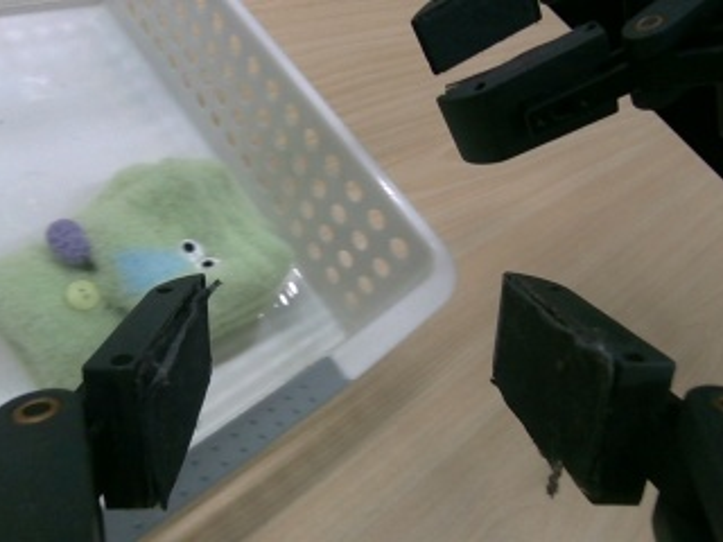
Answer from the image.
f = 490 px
length the purple bobble seen at (68,242) please
(1) 0.018 meters
(2) 0.034 meters
Answer: 1
the purple bobble seen at (68,242) how wide
Use m.
Answer: 0.012 meters.
